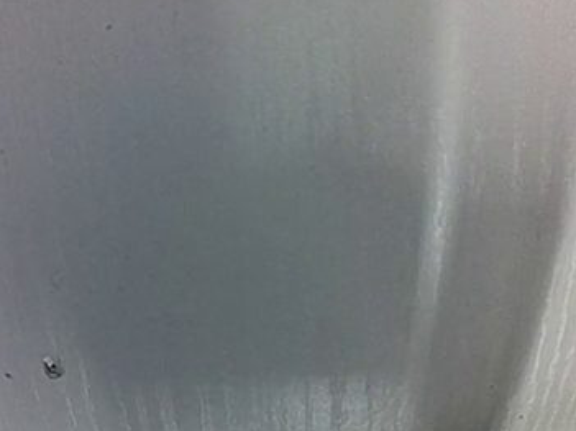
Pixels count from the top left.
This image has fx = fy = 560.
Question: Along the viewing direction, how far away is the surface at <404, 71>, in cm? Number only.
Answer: 7.2

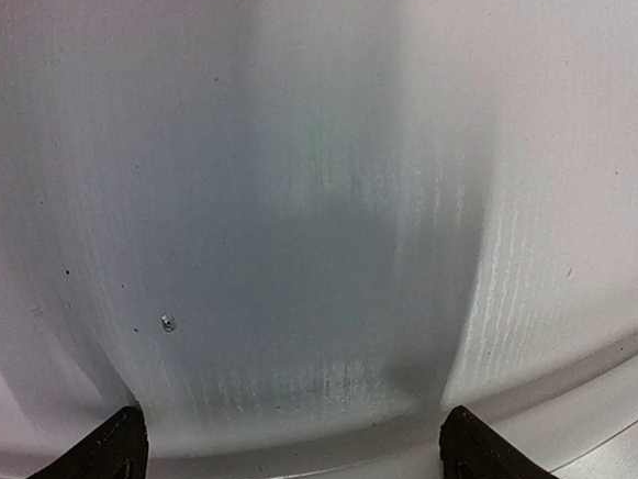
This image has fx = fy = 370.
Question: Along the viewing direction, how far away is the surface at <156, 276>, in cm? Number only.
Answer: 7.6

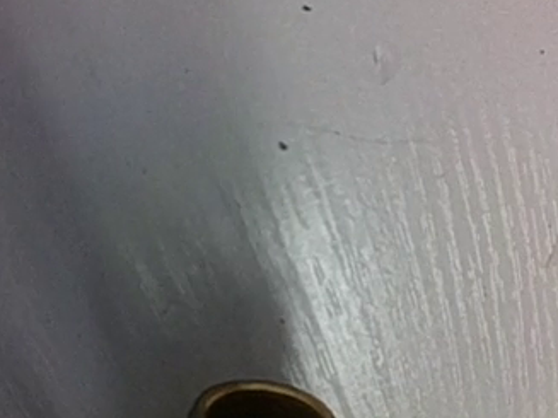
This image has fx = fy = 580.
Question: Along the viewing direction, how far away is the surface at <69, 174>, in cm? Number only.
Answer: 7.3

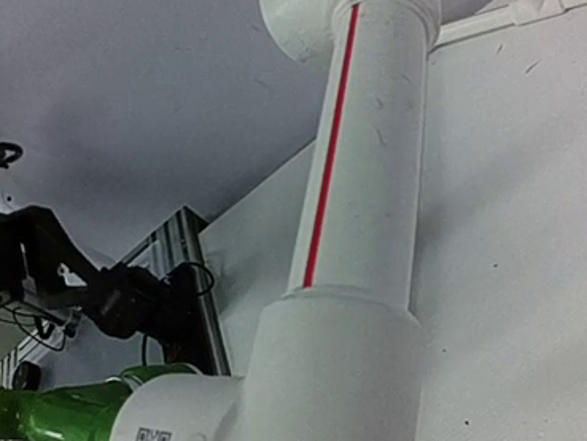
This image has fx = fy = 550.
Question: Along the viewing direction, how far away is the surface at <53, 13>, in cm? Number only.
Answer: 58.6

